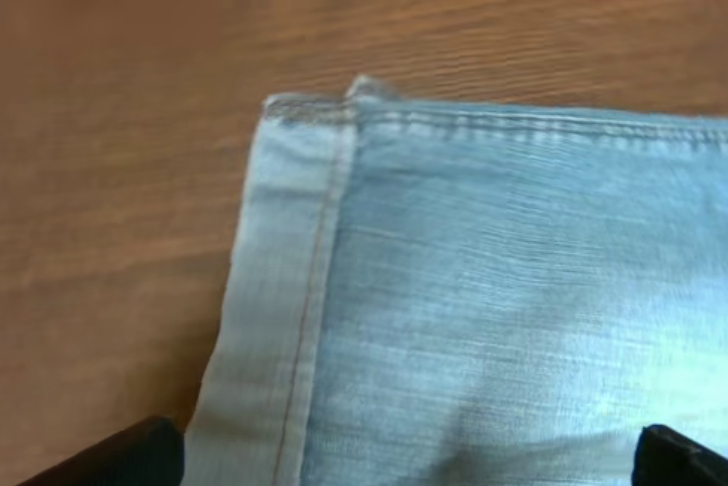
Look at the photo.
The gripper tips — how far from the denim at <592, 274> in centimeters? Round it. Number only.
14
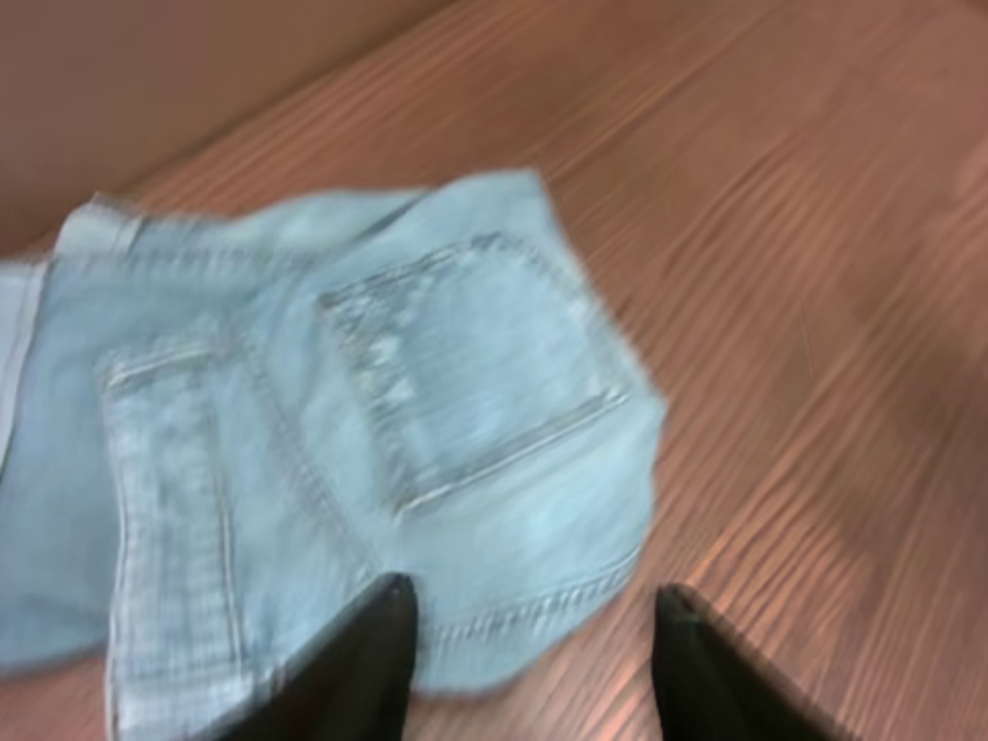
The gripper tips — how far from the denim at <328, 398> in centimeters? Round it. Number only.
22
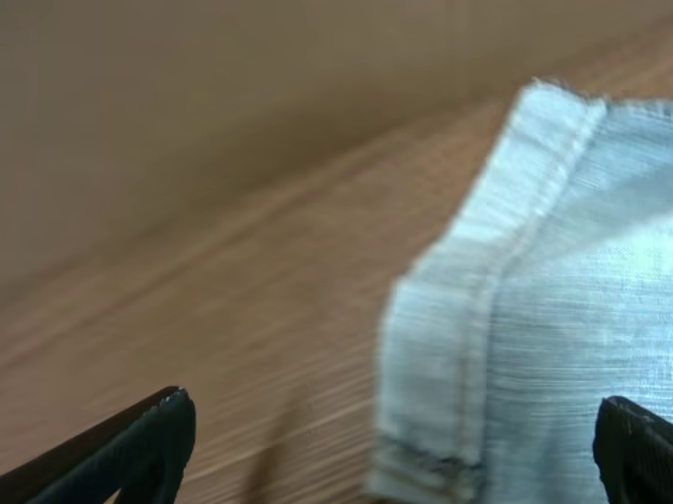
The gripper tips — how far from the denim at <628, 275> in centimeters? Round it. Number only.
12
